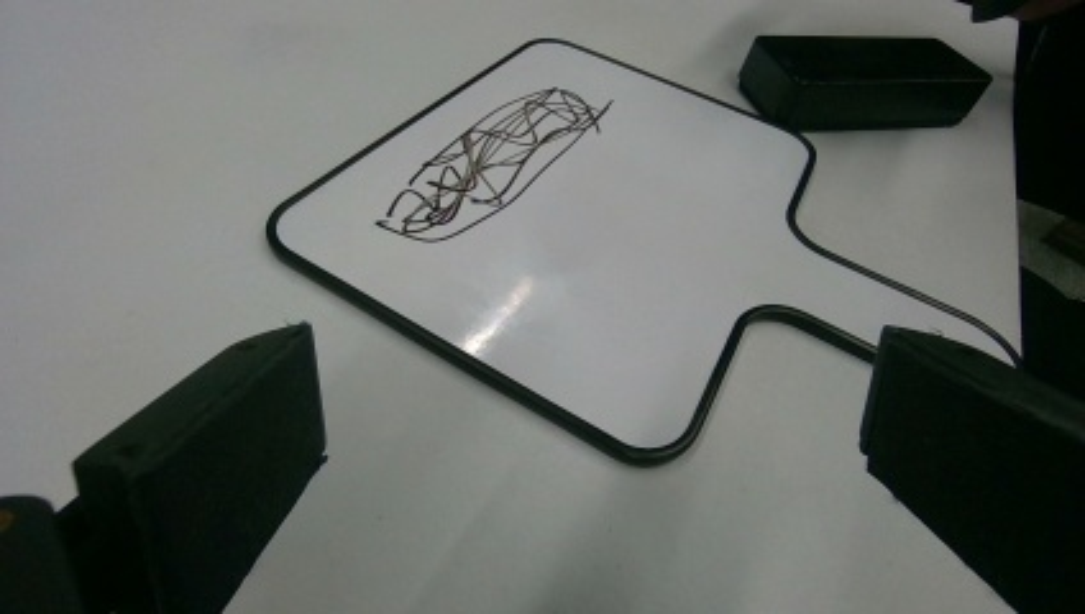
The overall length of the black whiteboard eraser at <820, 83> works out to 13.0 centimetres.
